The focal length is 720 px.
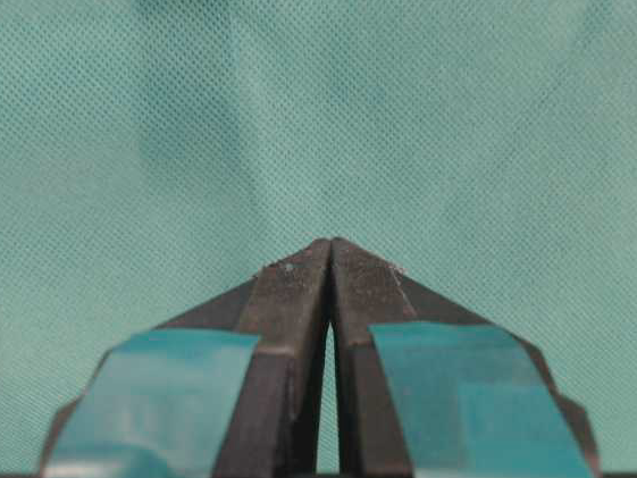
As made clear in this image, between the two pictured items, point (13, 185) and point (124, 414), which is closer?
point (124, 414)

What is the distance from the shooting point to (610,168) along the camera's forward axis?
0.19m

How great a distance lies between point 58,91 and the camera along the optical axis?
17.4 cm

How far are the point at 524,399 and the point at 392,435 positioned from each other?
15mm

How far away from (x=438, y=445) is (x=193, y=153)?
0.13 metres

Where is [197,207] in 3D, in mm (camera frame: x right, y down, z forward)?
(-32, -8, 189)

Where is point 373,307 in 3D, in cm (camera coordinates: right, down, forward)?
(0.8, 1.0, 10.3)

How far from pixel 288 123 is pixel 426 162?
3.8 cm

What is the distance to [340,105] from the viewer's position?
181 millimetres

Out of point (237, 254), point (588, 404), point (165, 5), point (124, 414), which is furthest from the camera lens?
point (588, 404)

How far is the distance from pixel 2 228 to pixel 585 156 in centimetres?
15.5

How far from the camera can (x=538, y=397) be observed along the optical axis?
74mm

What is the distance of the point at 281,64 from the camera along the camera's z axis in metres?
0.17

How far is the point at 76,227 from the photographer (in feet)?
0.62

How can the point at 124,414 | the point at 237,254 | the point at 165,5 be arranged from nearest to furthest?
the point at 124,414 → the point at 165,5 → the point at 237,254

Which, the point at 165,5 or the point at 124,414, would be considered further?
the point at 165,5

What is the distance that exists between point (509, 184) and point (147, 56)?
0.10 m

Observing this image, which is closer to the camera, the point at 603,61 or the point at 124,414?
the point at 124,414

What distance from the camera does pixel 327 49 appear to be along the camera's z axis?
175mm

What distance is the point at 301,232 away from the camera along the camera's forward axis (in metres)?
0.20

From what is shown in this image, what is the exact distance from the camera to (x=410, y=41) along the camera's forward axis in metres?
0.17

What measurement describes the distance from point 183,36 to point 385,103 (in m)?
0.05

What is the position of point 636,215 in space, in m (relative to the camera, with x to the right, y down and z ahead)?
(0.088, -0.007, 0.200)
